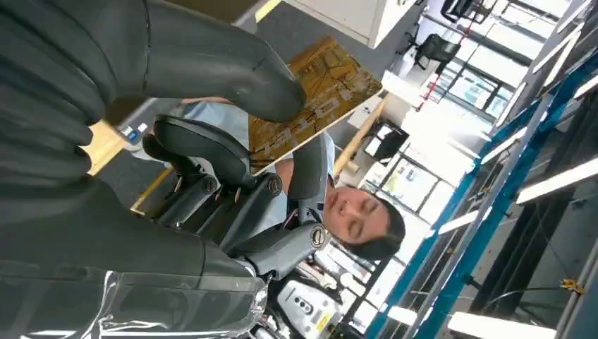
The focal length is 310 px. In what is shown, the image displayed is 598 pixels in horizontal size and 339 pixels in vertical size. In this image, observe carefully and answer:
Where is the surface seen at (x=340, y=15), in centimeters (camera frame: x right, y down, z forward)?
(8.3, -31.7, 61.6)

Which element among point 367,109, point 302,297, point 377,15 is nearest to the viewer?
point 377,15

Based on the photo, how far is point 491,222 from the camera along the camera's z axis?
3472 millimetres

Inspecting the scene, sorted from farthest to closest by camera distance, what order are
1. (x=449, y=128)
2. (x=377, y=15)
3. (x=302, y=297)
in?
1. (x=449, y=128)
2. (x=302, y=297)
3. (x=377, y=15)

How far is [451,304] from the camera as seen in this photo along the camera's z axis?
3.446m

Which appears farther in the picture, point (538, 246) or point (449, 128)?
point (449, 128)

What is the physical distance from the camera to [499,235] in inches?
138.57

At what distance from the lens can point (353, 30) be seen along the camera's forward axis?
0.624 meters

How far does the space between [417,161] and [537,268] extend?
2393 millimetres

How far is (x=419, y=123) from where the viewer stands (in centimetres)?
505.0

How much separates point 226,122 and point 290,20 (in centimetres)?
182.2

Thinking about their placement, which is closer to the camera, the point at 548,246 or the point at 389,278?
the point at 548,246

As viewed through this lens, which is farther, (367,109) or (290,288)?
(367,109)

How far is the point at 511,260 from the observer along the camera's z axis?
301.7 cm

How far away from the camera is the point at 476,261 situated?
3.476 meters

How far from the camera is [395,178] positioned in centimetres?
500.2

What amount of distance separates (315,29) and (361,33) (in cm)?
242.6

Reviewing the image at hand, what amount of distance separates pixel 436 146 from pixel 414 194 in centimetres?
87.7

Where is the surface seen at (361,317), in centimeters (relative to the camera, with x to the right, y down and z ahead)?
(110.5, 258.7, 539.5)

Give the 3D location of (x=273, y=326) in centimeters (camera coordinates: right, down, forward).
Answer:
(-15.4, 94.6, 185.6)

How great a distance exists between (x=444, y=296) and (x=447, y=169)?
2.197m

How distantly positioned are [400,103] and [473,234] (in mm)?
1833

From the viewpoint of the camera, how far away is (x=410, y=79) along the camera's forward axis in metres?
5.515
